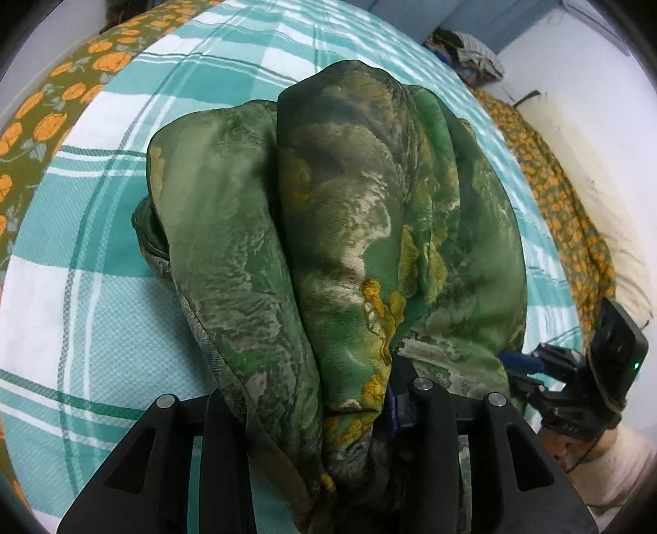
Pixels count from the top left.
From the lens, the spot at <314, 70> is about 14 inches away.
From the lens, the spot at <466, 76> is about 61 inches away.
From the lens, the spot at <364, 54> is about 20 inches away.
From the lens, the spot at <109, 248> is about 5 inches away.
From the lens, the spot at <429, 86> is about 25 inches away.
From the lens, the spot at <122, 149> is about 6 inches away.
